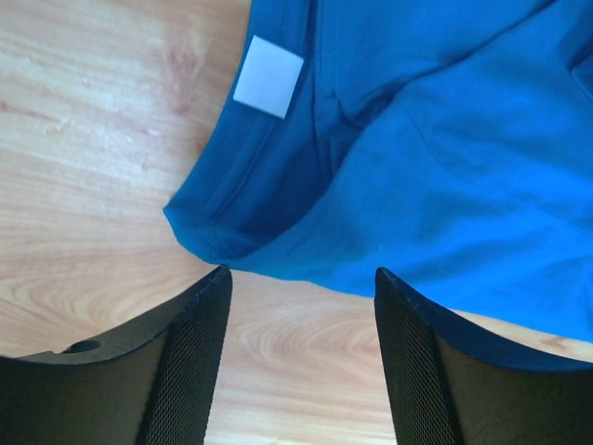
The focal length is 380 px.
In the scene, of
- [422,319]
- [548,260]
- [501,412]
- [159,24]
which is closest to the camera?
[501,412]

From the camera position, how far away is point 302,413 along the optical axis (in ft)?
0.763

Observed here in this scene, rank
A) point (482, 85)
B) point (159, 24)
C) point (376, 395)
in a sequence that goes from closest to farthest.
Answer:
1. point (159, 24)
2. point (482, 85)
3. point (376, 395)

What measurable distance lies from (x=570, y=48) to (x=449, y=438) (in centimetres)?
18.7

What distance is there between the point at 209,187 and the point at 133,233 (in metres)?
0.041

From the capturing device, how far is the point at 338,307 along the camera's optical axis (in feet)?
0.690

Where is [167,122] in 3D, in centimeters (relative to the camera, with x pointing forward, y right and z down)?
(16.2, -5.4, -4.2)

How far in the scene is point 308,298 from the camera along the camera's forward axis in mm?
205

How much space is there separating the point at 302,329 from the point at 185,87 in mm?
135

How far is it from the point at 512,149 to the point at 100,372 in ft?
0.614

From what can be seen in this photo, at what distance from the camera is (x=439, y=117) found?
170mm

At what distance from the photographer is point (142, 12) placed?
0.147m

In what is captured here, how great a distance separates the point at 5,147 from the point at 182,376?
0.129 m

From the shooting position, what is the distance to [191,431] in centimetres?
9.8

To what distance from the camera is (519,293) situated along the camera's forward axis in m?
0.220

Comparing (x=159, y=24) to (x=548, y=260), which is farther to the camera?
(x=548, y=260)

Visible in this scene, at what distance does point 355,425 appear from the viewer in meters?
0.245

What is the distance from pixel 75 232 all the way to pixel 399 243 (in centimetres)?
14.8

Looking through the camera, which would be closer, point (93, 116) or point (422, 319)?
point (422, 319)

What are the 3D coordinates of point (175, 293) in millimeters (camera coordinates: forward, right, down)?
(190, -60, 36)

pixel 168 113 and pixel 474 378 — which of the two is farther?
pixel 168 113

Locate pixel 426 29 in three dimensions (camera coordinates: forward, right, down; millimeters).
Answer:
(162, 56, -83)

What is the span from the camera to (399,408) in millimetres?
108
